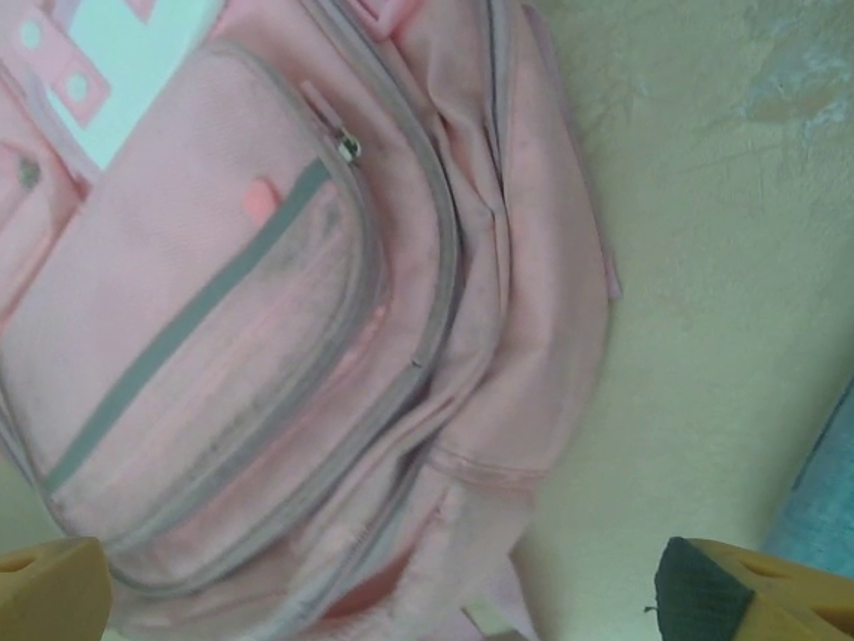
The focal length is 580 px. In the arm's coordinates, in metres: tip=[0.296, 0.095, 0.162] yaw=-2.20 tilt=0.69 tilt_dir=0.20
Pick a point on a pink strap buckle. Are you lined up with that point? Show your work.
Pink strap buckle: pixel (43, 45)
Going straight down, the gripper lands at: (593, 446)
Error right in the image ~ -0.225 m
Error up in the image ~ 0.179 m
Image right, in the arm's axes = (cos(yaw), sin(yaw)) = (cos(-2.20), sin(-2.20)) = (-0.589, -0.808)
Image up, in the arm's axes = (-sin(yaw), cos(yaw)) = (0.808, -0.589)
Move = error right * image right + error up * image up = -0.225 * (-0.589, -0.808) + 0.179 * (0.808, -0.589) = (0.277, 0.076) m
New position = tip + move = (0.296, 0.095) + (0.277, 0.076) = (0.573, 0.171) m
Length of the move = sqrt(0.277**2 + 0.076**2) = 0.287 m
Lined up (within 0.02 m)? 0.287 >= 0.02, so no
